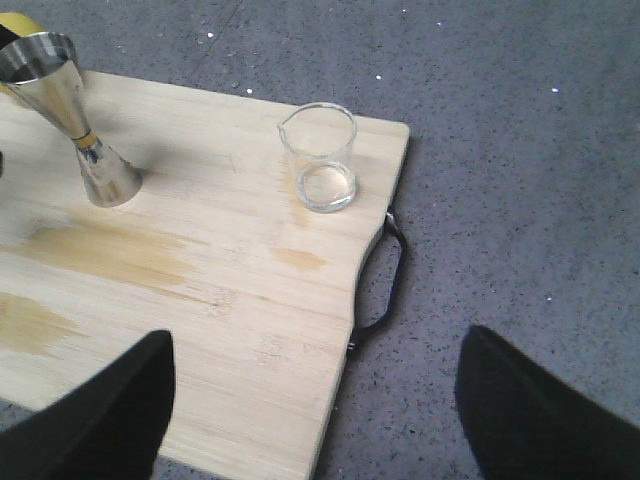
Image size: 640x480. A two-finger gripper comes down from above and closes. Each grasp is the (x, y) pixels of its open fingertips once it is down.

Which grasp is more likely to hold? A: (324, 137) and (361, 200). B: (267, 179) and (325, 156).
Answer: A

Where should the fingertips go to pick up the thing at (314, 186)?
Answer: [[256, 157], [383, 176]]

